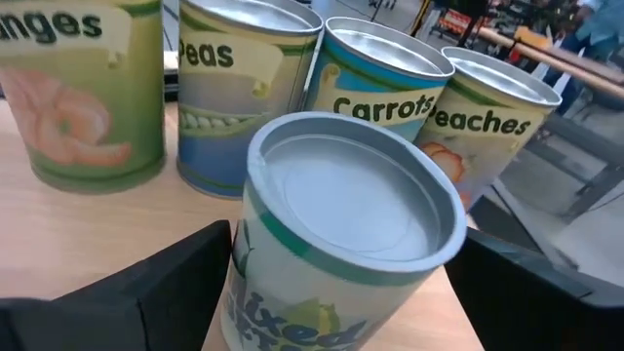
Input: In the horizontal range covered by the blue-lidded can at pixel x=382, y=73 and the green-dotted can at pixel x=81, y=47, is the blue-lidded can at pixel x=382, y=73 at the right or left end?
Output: right
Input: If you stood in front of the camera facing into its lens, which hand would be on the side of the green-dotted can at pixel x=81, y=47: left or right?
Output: right
